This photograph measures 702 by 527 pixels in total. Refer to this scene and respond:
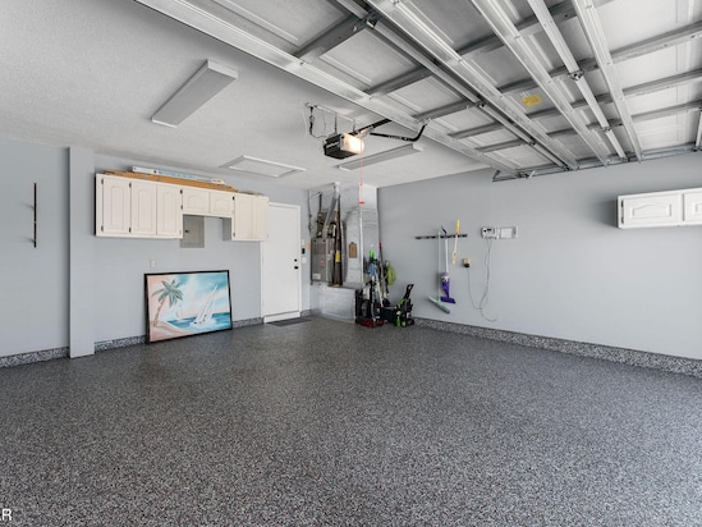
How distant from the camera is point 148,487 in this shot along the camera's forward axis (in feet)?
6.46

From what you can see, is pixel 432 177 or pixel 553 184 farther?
pixel 432 177

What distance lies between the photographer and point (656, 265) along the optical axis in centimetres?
451

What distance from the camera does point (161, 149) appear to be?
452 centimetres

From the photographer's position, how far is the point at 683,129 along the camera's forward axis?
374 centimetres

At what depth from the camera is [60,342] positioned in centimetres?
448

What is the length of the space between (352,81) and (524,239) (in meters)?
3.97

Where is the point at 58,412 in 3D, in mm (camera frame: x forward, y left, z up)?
(2895, 2496, -1268)

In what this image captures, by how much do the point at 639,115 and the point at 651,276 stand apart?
2.14 m

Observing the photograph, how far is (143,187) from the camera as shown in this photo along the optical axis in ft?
16.0

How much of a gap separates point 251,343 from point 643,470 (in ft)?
14.7

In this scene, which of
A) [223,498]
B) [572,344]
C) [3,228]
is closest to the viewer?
[223,498]

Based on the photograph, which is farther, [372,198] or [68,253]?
[372,198]

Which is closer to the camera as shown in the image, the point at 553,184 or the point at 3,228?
the point at 3,228

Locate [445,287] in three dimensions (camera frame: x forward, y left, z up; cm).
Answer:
(626, -160, -41)

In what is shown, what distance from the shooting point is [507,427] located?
283 centimetres

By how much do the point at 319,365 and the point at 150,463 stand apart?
2.31m

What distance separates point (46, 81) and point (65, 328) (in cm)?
325

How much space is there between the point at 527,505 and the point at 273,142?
406 cm

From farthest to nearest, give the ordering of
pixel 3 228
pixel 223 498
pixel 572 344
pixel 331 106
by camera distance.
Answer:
pixel 572 344
pixel 3 228
pixel 331 106
pixel 223 498

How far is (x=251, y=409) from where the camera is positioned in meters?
3.05

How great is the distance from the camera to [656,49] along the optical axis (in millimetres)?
2237

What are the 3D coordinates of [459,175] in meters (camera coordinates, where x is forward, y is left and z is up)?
(6.13, -1.79, 1.45)
